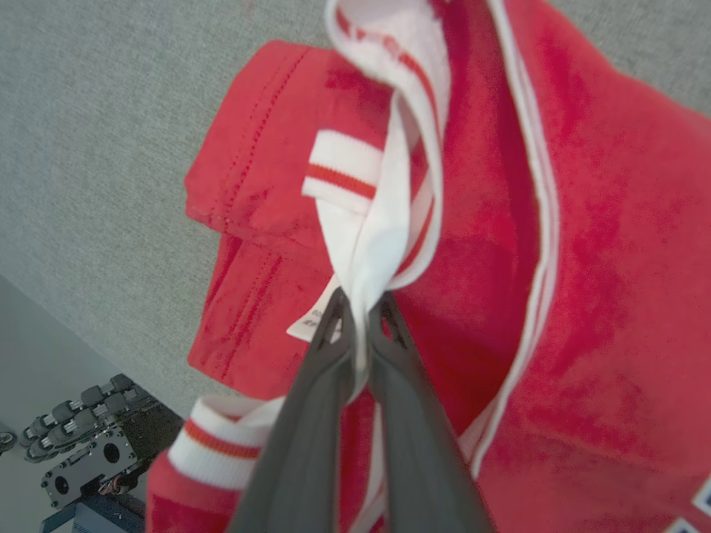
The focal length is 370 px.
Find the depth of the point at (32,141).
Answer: ~7.4 inches
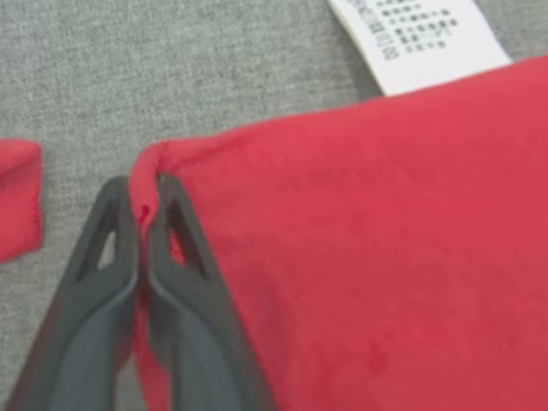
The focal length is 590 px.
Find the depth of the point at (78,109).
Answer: ~4.9 inches
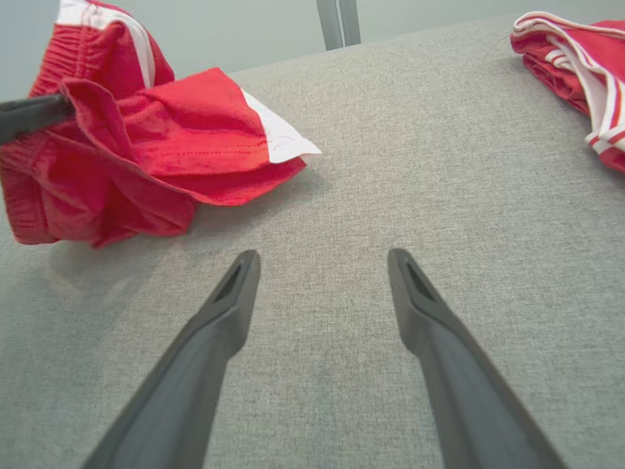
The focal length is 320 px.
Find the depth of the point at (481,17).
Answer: ~24.6 inches
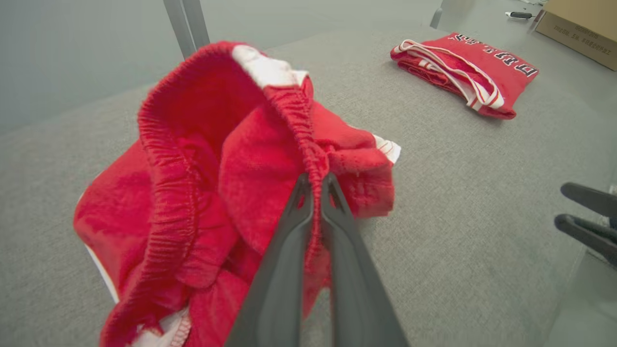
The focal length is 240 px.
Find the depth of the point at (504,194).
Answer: ~9.2 inches
